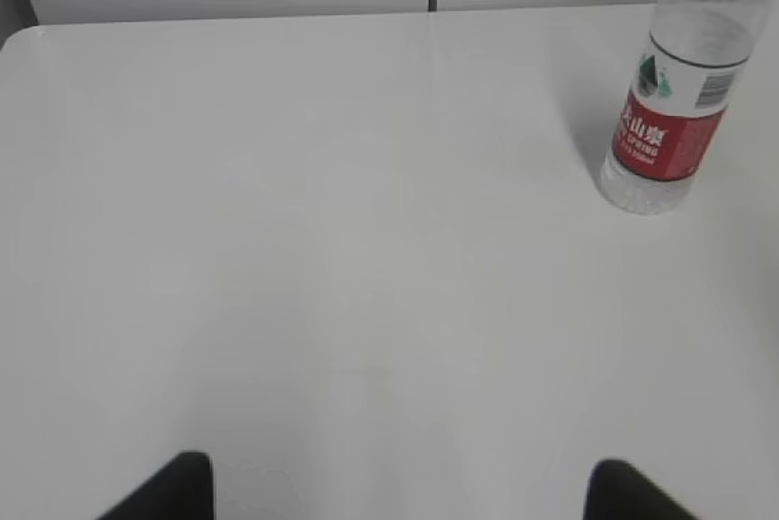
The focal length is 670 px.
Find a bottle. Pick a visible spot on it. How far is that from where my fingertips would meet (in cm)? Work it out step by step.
Where the fingertips would meet: pixel (410, 494), depth ~ 12.0 cm
Bottle: pixel (701, 44), depth ~ 37.2 cm
Forward = object depth - fingertip depth = 37.2 - 12.0 = 25.2 cm
Right of the fingertips ~ 16.3 cm
Down from the fingertips ~ -17.8 cm
Distance = sqrt(forward**2 + right**2 + down**2) = sqrt(25.2**2 + 16.3**2 + (-17.8)**2) = 34.9 cm
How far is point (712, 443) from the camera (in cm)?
36.2
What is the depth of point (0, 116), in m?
0.545
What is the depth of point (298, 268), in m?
0.444
